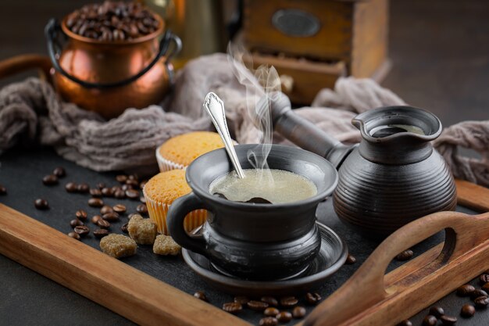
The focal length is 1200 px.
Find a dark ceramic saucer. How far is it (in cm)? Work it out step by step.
Pixel: (277, 288)
Edge pixels: (205, 280), (344, 259)
Size in pixels = √((344 − 205)² + (280 − 259)²) = 141 px
True size ≈ 9.6 cm
Distance = focal length × true size ÷ size in pixels = 1200 × 9.6 ÷ 141 = 81.7 cm
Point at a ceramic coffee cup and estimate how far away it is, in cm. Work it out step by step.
Pixel: (253, 223)
Edge pixels: (169, 227), (331, 191)
Size in pixels = √((331 − 169)² + (227 − 191)²) = 166 px
True size ≈ 11.3 cm
Distance = focal length × true size ÷ size in pixels = 1200 × 11.3 ÷ 166 = 81.7 cm
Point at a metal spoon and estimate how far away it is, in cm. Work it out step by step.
Pixel: (222, 128)
Edge pixels: (208, 93), (241, 178)
Size in pixels = √((241 − 208)² + (178 − 93)²) = 91 px
True size ≈ 6.6 cm
Distance = focal length × true size ÷ size in pixels = 1200 × 6.6 ÷ 91 = 87.0 cm
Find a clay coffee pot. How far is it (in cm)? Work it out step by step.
Pixel: (380, 166)
Edge pixels: (272, 114), (456, 202)
Size in pixels = √((456 − 272)² + (202 − 114)²) = 204 px
True size ≈ 15.0 cm
Distance = focal length × true size ÷ size in pixels = 1200 × 15.0 ÷ 204 = 88.2 cm
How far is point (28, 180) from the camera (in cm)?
102.8
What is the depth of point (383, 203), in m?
0.878
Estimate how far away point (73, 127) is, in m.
1.078
